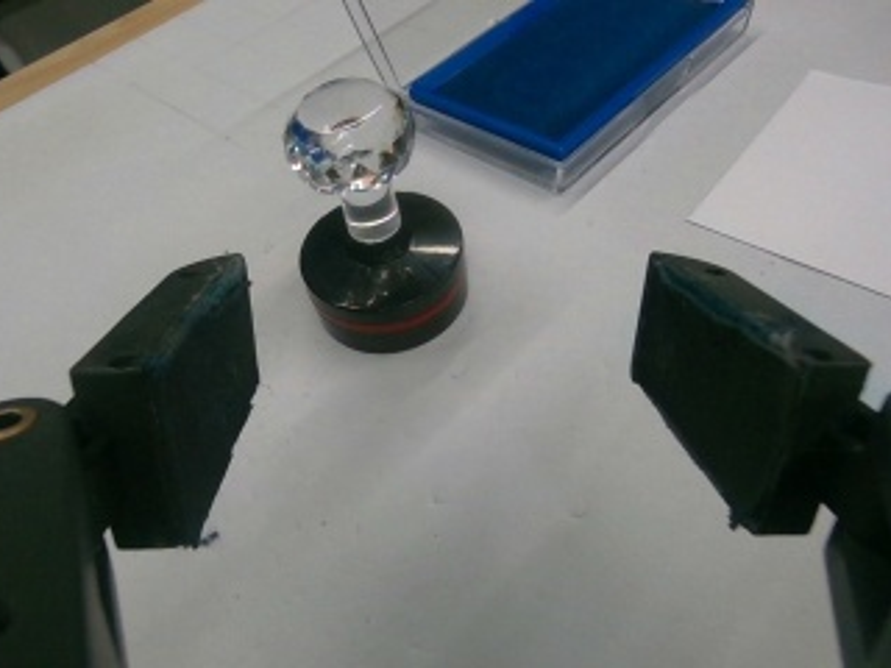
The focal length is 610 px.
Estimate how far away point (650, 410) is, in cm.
16.9
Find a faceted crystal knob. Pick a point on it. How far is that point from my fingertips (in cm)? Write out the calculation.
Where the fingertips would meet: at (442, 308), depth ≈ 10.8 cm
Faceted crystal knob: at (352, 126), depth ≈ 15.2 cm
Forward = object depth - fingertip depth = 15.2 - 10.8 = 4.4 cm
Right of the fingertips ≈ -2.1 cm
Down from the fingertips ≈ -4.8 cm
Total distance = sqrt(forward^2 + right^2 + down^2) = sqrt(4.4^2 + (-2.1)^2 + (-4.8)^2) = 6.8 cm
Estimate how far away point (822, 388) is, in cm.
7.2
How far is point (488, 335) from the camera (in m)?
0.19
